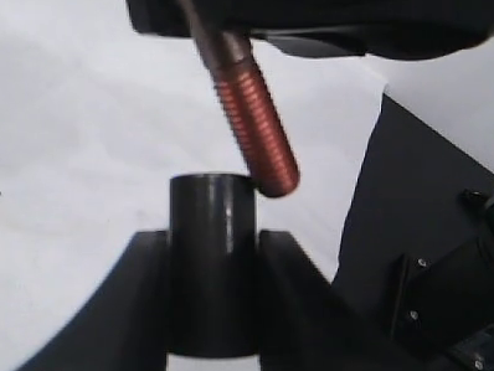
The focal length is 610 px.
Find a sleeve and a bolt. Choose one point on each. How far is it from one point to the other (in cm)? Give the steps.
Sleeve: pixel (214, 263), depth ~ 10.6 cm
Bolt: pixel (251, 123), depth ~ 11.5 cm
Difference across the image ~ 2.5 cm
Depth difference = 11.5 - 10.6 = 0.9 cm
Distance = sqrt(difference across the image**2 + depth difference**2) = sqrt(2.5**2 + 0.9**2) = 2.7 cm
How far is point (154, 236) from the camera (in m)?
0.111
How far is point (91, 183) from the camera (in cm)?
47.7
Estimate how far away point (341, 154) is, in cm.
66.6
